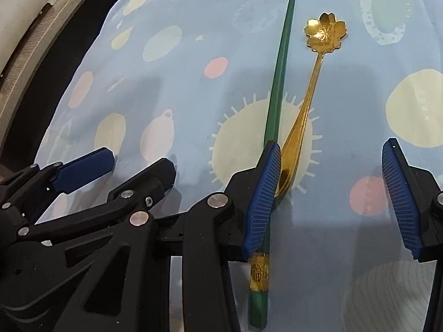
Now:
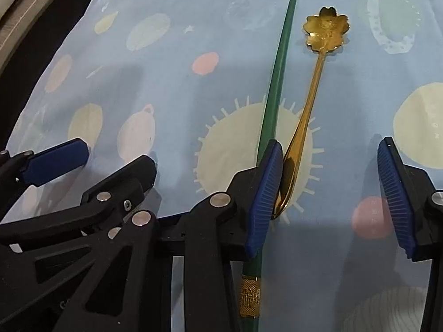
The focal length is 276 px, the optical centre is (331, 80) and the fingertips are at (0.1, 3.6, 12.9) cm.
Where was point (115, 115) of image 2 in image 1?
[137, 121]
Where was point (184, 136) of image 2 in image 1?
[199, 133]
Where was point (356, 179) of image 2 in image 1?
[352, 160]
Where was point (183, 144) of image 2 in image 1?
[199, 140]
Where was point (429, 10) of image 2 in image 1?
[418, 0]
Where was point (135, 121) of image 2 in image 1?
[156, 124]
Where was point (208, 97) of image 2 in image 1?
[220, 97]
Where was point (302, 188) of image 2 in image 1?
[304, 171]
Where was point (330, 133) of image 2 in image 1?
[328, 121]
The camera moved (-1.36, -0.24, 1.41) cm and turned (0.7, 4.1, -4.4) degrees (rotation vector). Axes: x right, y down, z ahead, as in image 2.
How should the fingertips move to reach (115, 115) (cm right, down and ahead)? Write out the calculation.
Same point in image 1: (137, 121)
Lens distortion: too large to triangulate
Depth by eye ≈ 14.6 cm
Right of the camera ≈ -15.0 cm
Down from the camera ≈ 2.4 cm
From the fingertips = (right, down, depth) - fingertips = (-15.0, 2.4, 14.6) - (0.1, 3.6, 12.9) = (-15.1, -1.2, 1.7) cm
Is that point where the fingertips would close? no
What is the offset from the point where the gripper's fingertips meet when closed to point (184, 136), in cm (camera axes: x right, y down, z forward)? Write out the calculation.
Same point in image 1: (199, 133)
Lens distortion: too large to triangulate
Depth by eye ≈ 13.6 cm
Right of the camera ≈ -8.3 cm
Down from the camera ≈ 3.1 cm
From the fingertips = (right, down, depth) - fingertips = (-8.3, 3.1, 13.6) - (0.1, 3.6, 12.9) = (-8.4, -0.5, 0.7) cm
Is that point where the fingertips would close? no
